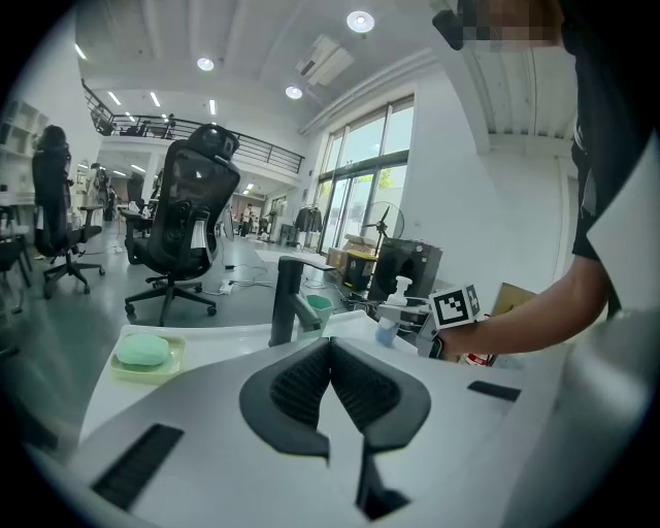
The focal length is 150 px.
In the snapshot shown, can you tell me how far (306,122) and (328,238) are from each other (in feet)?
18.38

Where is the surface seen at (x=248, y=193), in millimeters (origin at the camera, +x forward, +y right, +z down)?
(6538, -3869, -3347)

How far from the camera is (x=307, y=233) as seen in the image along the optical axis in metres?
6.07

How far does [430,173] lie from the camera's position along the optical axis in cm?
219.7

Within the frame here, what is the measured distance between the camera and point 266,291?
166.5 centimetres

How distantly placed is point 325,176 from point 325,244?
2625 mm

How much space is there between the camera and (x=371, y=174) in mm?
3741

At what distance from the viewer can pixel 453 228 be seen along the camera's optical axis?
6.392 ft

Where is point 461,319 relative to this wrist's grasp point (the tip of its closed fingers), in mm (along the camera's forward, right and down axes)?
(95, 208, 38)

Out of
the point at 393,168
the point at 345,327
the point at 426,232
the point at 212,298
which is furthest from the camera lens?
the point at 393,168

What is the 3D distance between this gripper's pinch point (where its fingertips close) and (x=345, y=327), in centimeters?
33.5

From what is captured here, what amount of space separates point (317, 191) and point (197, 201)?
225.83 inches

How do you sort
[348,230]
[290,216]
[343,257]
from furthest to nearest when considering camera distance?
1. [290,216]
2. [348,230]
3. [343,257]

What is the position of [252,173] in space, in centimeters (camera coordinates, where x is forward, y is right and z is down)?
(536.7, -310.4, -361.2)

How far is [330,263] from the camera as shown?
323.1 centimetres

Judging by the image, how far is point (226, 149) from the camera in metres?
0.69

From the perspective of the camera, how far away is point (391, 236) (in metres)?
2.88

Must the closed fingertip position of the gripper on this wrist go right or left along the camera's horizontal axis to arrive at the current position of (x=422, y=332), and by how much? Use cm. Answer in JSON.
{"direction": "right", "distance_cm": 16.8}

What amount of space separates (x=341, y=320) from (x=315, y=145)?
7413 millimetres

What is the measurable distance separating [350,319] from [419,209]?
2.65m

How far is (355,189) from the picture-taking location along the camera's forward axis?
4227 millimetres

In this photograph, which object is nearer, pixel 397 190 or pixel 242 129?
pixel 397 190

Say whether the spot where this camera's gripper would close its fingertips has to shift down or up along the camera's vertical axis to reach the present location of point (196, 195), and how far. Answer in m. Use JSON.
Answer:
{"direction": "up", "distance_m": 0.441}

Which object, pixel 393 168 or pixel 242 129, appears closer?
pixel 393 168

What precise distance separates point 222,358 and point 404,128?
15.794 feet

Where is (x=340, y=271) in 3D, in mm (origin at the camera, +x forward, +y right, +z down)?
(2851, 201, 144)

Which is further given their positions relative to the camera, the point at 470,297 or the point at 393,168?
the point at 393,168
